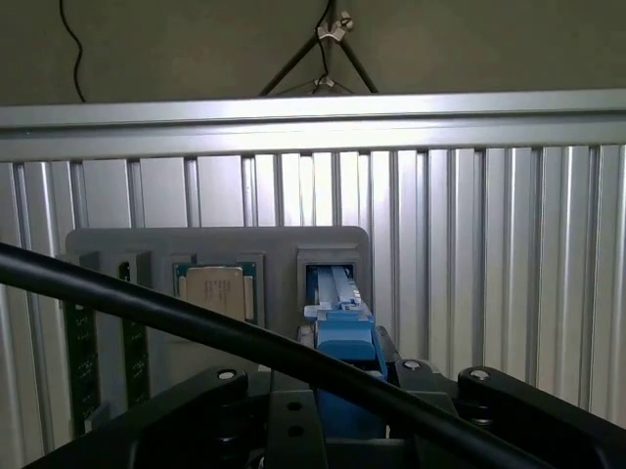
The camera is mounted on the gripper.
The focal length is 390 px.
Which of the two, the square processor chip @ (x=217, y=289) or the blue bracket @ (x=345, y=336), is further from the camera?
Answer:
the square processor chip
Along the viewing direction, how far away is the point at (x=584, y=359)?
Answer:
28 cm
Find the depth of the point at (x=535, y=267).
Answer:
27 cm
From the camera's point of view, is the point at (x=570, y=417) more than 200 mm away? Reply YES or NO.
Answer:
NO
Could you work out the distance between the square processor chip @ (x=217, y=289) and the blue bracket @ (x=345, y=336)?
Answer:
15 cm
